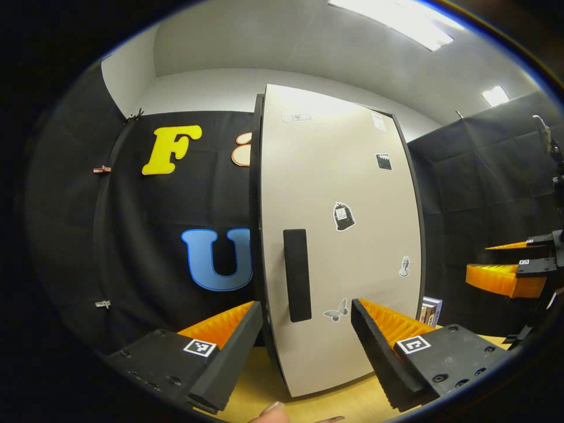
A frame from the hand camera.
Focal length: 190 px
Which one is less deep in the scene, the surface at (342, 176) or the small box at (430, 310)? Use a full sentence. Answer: For the surface at (342, 176) versus the small box at (430, 310), closer to the camera is the surface at (342, 176).
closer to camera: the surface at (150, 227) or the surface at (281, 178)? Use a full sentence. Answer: Depth-wise, of the surface at (150, 227) and the surface at (281, 178), the nearer is the surface at (281, 178).
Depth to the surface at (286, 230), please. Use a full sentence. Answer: In this image, the depth of the surface at (286, 230) is roughly 30.1 cm.
